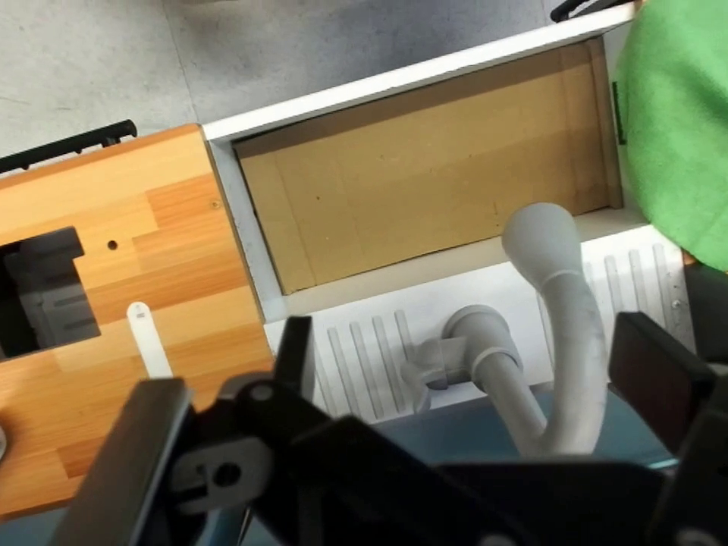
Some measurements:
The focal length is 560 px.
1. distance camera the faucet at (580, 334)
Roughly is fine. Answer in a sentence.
I'd estimate 228mm.
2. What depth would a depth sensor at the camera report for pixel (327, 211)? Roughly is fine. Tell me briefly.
Depth: 513mm.
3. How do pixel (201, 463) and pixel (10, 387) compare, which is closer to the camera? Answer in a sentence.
Pixel (201, 463) is closer.
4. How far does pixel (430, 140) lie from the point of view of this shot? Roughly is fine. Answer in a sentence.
That's 495mm.
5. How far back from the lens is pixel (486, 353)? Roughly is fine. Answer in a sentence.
I'd say 368mm.
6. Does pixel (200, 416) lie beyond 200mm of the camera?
no
